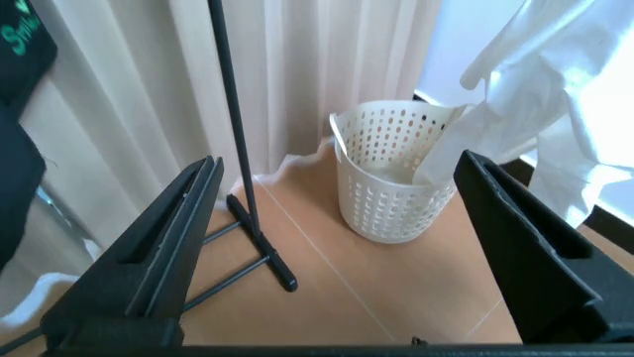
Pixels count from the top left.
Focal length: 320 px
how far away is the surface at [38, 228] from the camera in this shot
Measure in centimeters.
76.3 centimeters.
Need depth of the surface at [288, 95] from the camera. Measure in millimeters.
1030 millimeters.
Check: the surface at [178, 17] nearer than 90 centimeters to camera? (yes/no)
Yes.
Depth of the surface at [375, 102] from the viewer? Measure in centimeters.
100.5 centimeters.
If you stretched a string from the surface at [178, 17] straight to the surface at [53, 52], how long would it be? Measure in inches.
9.1 inches.
